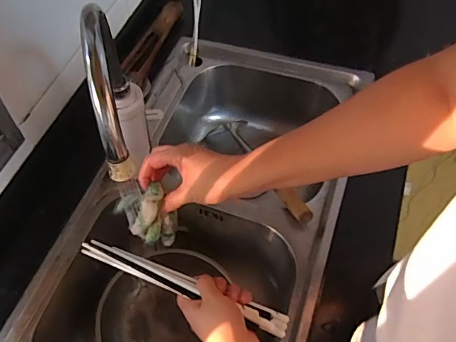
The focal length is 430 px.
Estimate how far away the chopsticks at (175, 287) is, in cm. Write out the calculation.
Endpoints: (82, 242), (287, 328)
True span ≈ 27.3 cm
Apparent span = sqrt((287 - 82)^2 + (328 - 242)^2) = 222 px
Distance from the camera = focal length * true span / apparent span = 430 * 27.3 / 222 = 52.9 cm
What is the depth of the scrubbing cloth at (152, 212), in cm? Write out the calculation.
Endpoints: (154, 182), (154, 244)
True span ≈ 7.5 cm
Apparent span = 244 - 182 = 62 px
Distance from the camera = focal length * true span / apparent span = 430 * 7.5 / 62 = 52.0 cm
